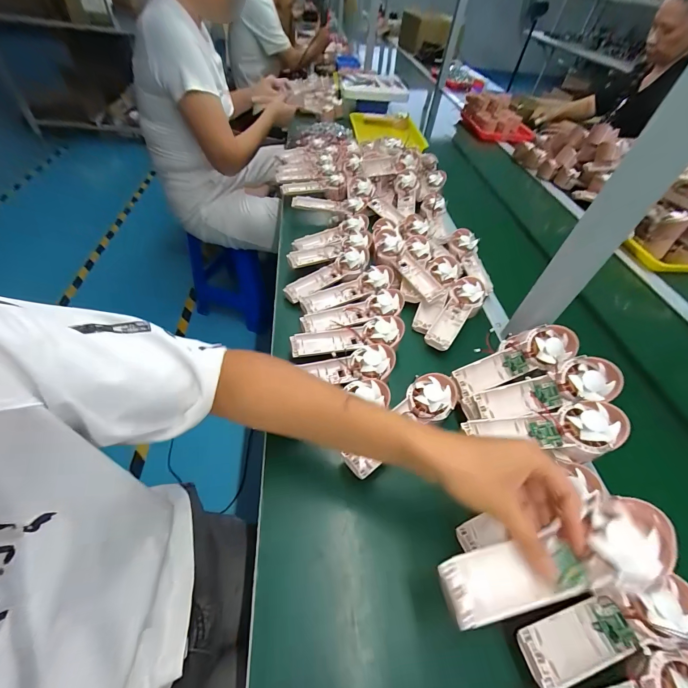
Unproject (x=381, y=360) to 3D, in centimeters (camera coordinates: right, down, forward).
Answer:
(5.4, 2.4, 45.7)

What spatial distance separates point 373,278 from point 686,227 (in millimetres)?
761

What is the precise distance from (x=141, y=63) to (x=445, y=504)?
1.083m

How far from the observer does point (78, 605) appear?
0.891 ft

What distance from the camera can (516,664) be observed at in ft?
0.985

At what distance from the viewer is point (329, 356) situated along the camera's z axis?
477mm

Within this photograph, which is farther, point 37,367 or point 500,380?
point 500,380

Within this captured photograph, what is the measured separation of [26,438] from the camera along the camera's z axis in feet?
0.677

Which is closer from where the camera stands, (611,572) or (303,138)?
(611,572)

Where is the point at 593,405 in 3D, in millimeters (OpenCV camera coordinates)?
(300, 74, 384)

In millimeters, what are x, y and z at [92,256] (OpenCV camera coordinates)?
(-1398, -484, 1775)

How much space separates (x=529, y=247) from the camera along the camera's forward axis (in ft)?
4.383

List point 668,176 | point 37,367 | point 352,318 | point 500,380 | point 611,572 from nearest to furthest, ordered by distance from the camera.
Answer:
point 37,367 → point 611,572 → point 668,176 → point 500,380 → point 352,318

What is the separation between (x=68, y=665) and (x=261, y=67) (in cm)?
243.2

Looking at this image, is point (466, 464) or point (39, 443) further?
point (466, 464)

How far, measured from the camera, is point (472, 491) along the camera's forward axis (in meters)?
0.268

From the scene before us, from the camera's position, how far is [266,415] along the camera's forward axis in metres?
0.322

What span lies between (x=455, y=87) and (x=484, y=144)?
977 mm

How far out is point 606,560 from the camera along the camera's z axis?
0.256m

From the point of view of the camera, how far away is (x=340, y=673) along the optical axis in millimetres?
283

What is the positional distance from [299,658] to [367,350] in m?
0.340

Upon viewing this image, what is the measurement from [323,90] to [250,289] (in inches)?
37.45

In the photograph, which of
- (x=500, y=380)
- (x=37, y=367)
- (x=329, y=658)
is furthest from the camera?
(x=500, y=380)
